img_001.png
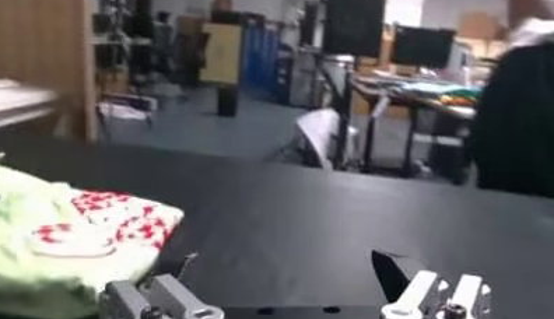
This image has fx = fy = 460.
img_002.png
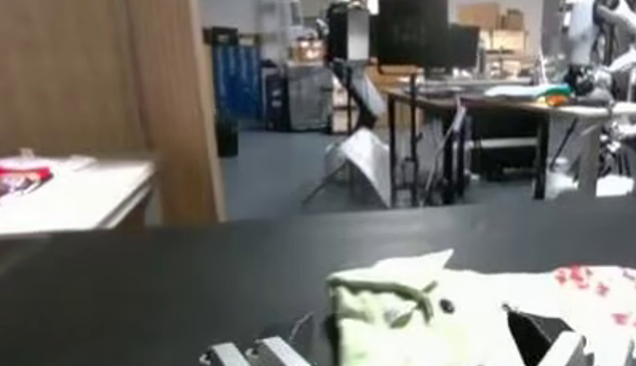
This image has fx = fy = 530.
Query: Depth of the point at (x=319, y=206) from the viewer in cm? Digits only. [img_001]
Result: 56.7
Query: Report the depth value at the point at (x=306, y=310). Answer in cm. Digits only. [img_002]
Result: 45.0
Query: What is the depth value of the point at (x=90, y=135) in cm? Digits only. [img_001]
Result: 121.7
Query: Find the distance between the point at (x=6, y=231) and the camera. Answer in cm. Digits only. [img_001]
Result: 34.6
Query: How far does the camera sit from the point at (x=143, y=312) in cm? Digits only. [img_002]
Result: 46.8
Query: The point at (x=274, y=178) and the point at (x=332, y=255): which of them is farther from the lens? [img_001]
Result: point at (x=274, y=178)
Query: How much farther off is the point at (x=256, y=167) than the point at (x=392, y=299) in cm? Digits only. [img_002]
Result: 439.9
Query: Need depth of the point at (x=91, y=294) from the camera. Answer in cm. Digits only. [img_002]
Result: 50.9
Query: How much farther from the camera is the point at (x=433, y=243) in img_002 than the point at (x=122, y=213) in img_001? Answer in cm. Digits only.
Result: 15.2
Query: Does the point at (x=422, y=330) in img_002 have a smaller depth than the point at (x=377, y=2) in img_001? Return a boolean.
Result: True
